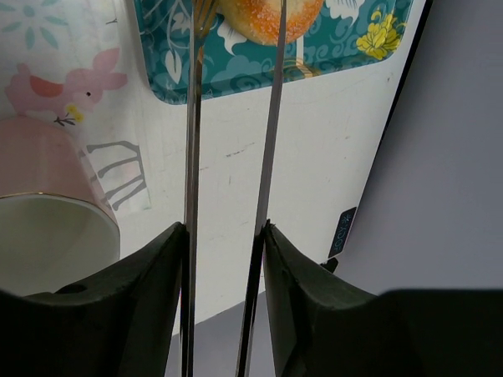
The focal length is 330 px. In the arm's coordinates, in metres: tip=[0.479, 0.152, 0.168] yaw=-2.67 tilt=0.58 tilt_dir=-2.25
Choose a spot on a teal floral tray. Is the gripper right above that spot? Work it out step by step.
Teal floral tray: at (357, 30)
Where the gripper would land: (129, 104)
Gap right in the image ≈ 0.223 m
Gap up in the image ≈ 0.031 m
Image right, in the arm's axes = (cos(yaw), sin(yaw)) = (cos(-2.67), sin(-2.67)) = (-0.891, -0.454)
Image up, in the arm's axes = (-sin(yaw), cos(yaw)) = (0.454, -0.891)
Move = gap right × image right + gap up × image up = 0.223 × (-0.891, -0.454) + 0.031 × (0.454, -0.891) = (-0.185, -0.129) m
New position = tip + move = (0.479, 0.152) + (-0.185, -0.129) = (0.294, 0.023) m
Distance to move = √((-0.185)² + (-0.129)²) = 0.226 m
Lined up (within 0.02 m)? 0.226 ≥ 0.02, so no
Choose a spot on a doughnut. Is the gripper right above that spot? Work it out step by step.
Doughnut: at (249, 2)
Where the gripper would land: (129, 104)
Gap right in the image ≈ 0.082 m
Gap up in the image ≈ 0.068 m
Image right, in the arm's axes = (cos(yaw), sin(yaw)) = (cos(-2.67), sin(-2.67)) = (-0.891, -0.454)
Image up, in the arm's axes = (-sin(yaw), cos(yaw)) = (0.454, -0.891)
Move = gap right × image right + gap up × image up = 0.082 × (-0.891, -0.454) + 0.068 × (0.454, -0.891) = (-0.042, -0.098) m
New position = tip + move = (0.479, 0.152) + (-0.042, -0.098) = (0.437, 0.054) m
Distance to move = √((-0.042)² + (-0.098)²) = 0.107 m
Lined up (within 0.02 m)? 0.107 ≥ 0.02, so no
